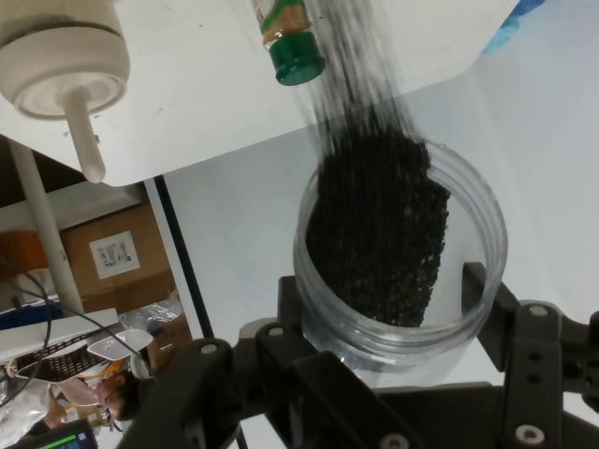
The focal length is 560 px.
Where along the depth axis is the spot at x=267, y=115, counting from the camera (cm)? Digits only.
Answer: 78.9
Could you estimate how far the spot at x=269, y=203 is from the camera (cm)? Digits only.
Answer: 115.4
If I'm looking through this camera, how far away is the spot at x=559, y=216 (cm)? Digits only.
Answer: 103.8
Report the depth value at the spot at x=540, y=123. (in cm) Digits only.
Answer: 101.7
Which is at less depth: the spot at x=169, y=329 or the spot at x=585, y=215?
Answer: spot at x=585, y=215
